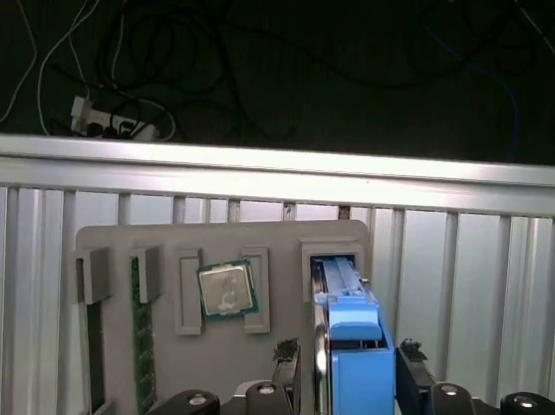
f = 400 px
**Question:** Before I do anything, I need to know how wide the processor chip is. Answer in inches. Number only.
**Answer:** 1.4

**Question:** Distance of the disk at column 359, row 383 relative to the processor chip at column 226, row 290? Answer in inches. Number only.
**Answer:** 6.1

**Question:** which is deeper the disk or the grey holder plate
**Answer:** grey holder plate

